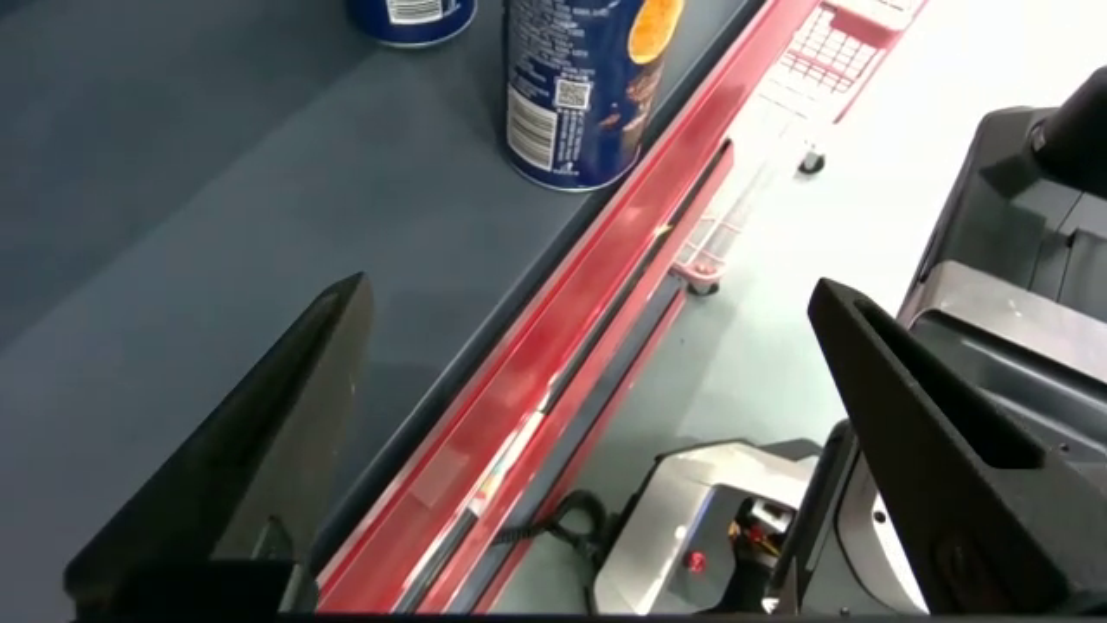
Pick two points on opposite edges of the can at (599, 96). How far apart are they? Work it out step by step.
Real size ~ 5.9 cm
Opposite edges: (507, 96), (654, 96)
Size in the image = 654 - 507 = 147 px
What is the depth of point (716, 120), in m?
0.310
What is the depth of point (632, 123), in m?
0.232
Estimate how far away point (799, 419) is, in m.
1.242
